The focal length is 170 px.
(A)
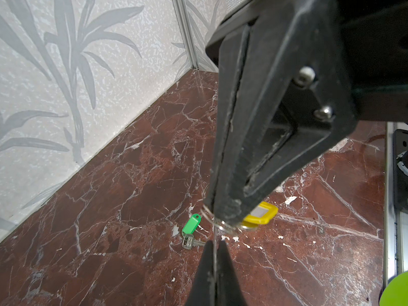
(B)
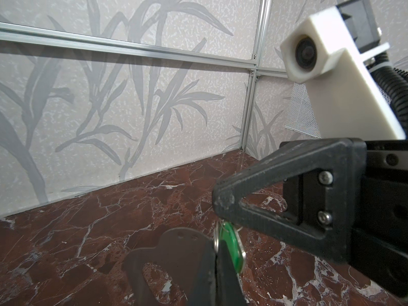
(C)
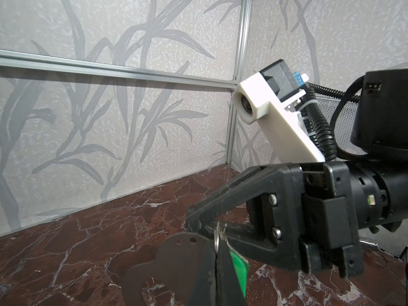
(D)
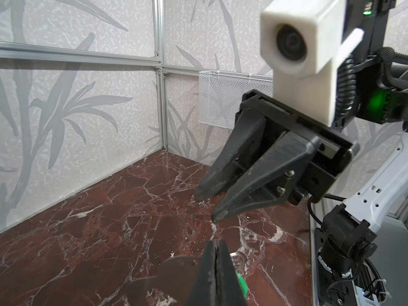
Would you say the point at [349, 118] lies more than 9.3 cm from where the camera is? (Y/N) Y
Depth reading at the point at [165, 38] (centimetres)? about 76.7 cm
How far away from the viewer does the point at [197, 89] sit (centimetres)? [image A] about 67.5 cm
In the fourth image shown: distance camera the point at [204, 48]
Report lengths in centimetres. about 69.8 cm
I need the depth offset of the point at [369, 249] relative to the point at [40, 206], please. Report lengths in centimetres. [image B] about -41.9 cm
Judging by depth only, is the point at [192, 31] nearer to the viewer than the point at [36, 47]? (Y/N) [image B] N
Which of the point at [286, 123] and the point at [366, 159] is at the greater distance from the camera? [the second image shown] the point at [286, 123]
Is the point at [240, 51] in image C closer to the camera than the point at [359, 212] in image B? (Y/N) N
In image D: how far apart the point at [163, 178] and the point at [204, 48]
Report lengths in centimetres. about 51.5 cm
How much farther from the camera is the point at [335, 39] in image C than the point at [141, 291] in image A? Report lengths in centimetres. 21.9 cm
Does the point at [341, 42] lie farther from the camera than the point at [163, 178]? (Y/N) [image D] N
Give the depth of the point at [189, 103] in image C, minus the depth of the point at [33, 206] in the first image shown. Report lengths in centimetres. 23.8 cm
